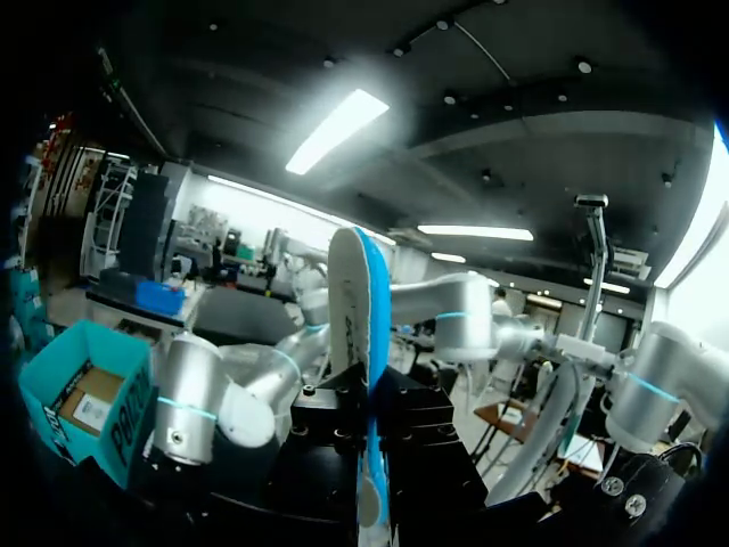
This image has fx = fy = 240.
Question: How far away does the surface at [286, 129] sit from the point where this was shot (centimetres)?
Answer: 296.9 centimetres

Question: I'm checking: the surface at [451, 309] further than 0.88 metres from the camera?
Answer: No

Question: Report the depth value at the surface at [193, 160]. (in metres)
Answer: 3.450 metres

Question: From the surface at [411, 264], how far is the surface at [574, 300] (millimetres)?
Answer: 3849 millimetres

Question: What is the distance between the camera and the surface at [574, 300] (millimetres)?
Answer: 3772 millimetres

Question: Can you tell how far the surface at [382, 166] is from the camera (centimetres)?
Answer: 323.5 centimetres

